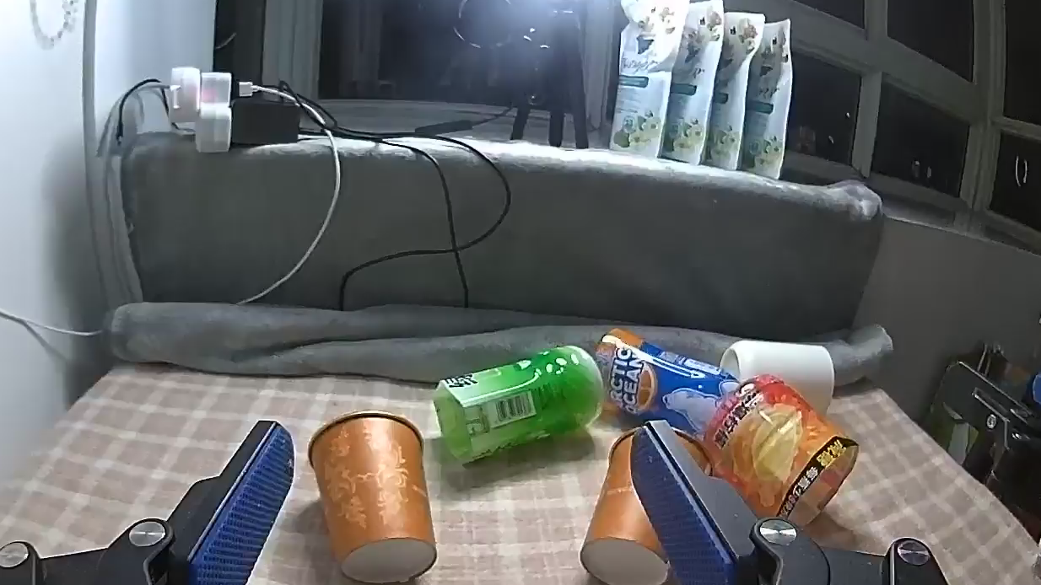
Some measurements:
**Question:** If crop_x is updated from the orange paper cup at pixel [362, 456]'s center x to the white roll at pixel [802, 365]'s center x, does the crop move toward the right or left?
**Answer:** Right.

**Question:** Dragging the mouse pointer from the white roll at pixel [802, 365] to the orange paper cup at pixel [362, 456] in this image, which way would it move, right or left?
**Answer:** Left.

